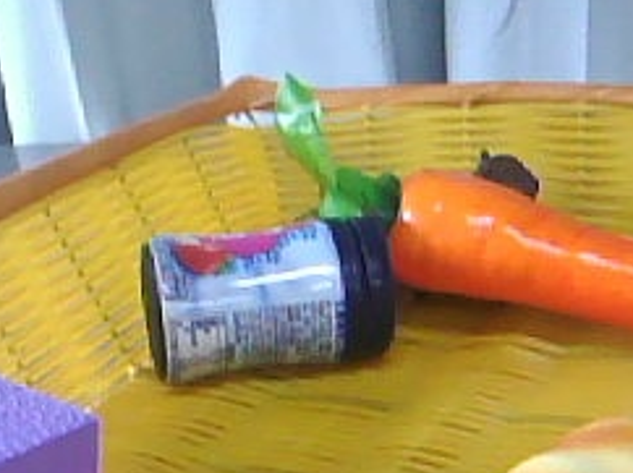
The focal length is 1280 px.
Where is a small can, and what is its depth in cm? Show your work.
Location: (299, 293)
Opposite edges: (147, 312), (394, 281)
Apparent size = sqrt((394 - 147)**2 + (312 - 281)**2) = 249 px
True size ~ 8.0 cm
Distance from the camera = focal length * true size / apparent size = 1280 * 8.0 / 249 = 41.1 cm
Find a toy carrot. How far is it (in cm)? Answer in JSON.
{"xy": [466, 236], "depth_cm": 42.3}
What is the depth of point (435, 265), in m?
0.428
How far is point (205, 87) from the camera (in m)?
0.778
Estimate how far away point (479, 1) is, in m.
0.714
